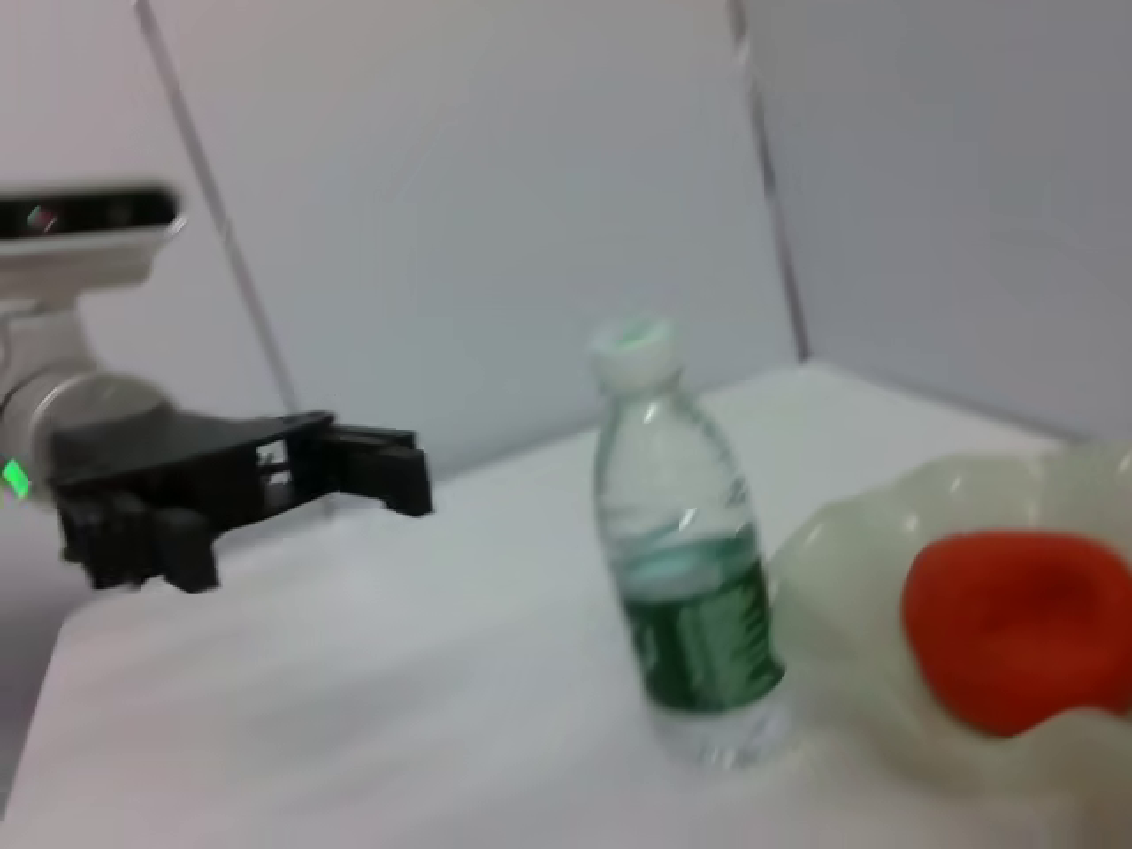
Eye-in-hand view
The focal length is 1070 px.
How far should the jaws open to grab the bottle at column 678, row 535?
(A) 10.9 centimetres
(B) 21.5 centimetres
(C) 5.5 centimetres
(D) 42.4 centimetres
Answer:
C
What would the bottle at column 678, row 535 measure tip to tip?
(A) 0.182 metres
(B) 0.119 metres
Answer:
A
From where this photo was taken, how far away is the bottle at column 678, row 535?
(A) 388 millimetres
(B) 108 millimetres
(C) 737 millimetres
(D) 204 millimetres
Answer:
A
